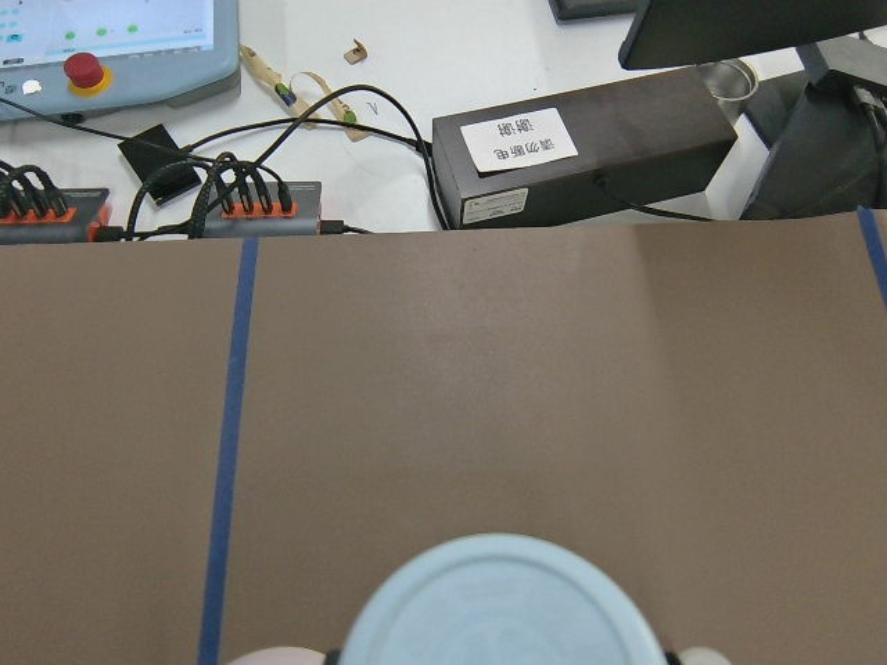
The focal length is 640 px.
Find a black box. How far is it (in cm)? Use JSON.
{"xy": [581, 146], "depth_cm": 49.1}
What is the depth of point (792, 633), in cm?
31.9
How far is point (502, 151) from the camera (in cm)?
48.6
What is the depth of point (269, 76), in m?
0.592
